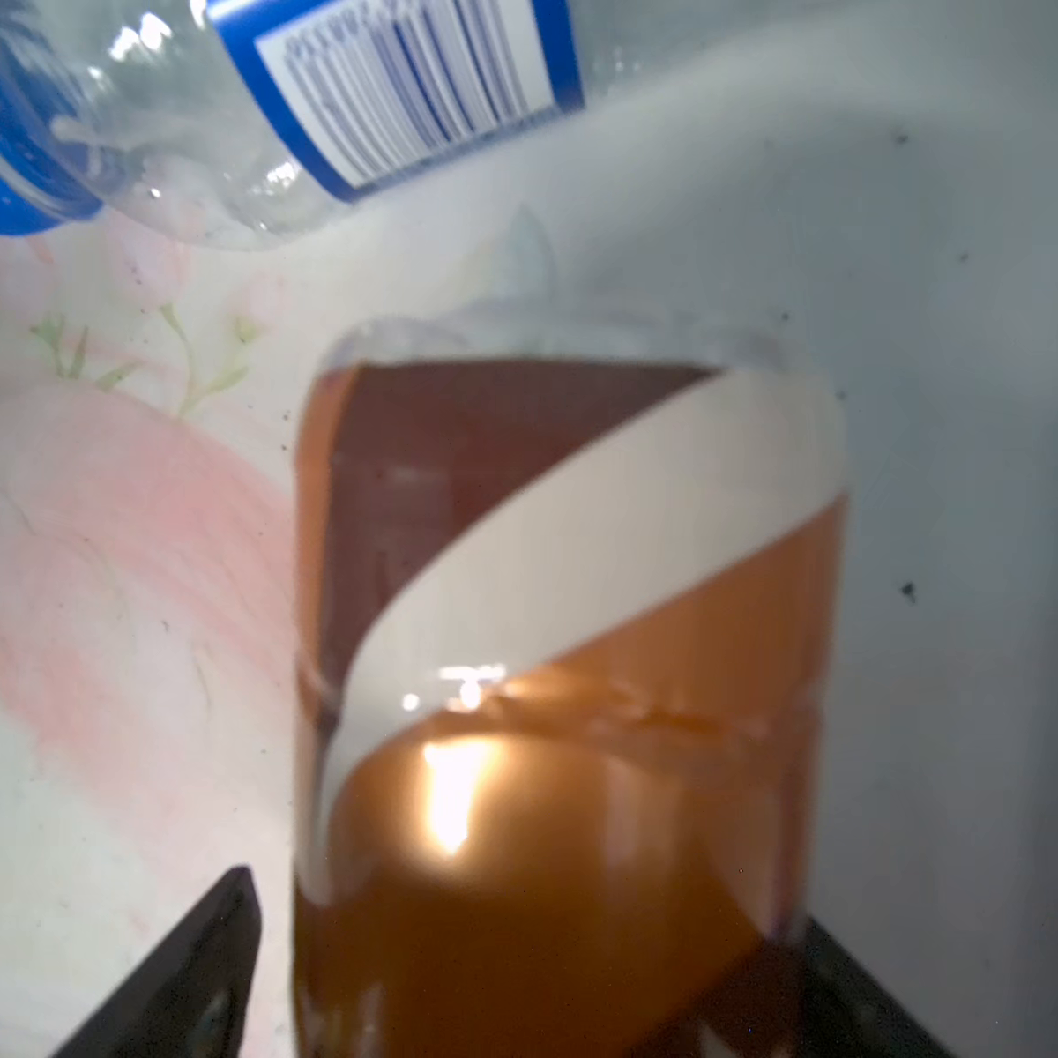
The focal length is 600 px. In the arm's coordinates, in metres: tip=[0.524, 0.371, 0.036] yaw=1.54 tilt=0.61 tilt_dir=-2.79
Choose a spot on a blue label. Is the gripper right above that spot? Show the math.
Blue label: at (388, 85)
Going straight down, the gripper lands at: (494, 862)
Error right in the picture ≈ -0.003 m
Error up in the picture ≈ 0.105 m
Picture right, in the arm's axes = (cos(yaw), sin(yaw)) = (cos(1.54), sin(1.54)) = (0.031, 1.000)
Picture up, in the arm's axes = (-sin(yaw), cos(yaw)) = (-1.000, 0.031)
Move = error right · picture right + error up · picture up = -0.003 · (0.031, 1.000) + 0.105 · (-1.000, 0.031) = (-0.105, 0.000) m
Goal = tip + move = (0.524, 0.371) + (-0.105, 0.000) = (0.419, 0.371) m
Length of the move = √((-0.105)² + 0.000²) = 0.105 m
Lined up (within 0.02 m)? 0.105 ≥ 0.02, so no
